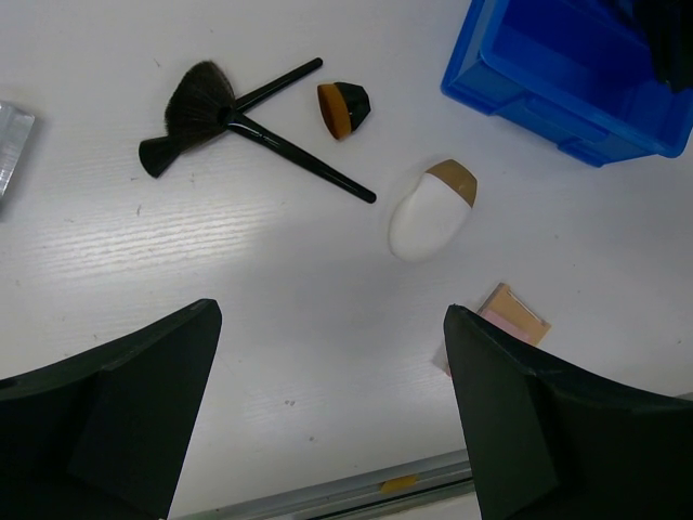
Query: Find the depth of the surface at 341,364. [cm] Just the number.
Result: 39.1
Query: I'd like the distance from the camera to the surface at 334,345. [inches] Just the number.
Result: 15.3
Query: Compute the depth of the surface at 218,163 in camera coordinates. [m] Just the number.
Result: 0.360
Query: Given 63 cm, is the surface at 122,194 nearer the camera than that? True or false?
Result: True
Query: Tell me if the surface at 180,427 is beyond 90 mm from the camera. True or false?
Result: True
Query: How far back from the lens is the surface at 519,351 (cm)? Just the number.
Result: 9.7
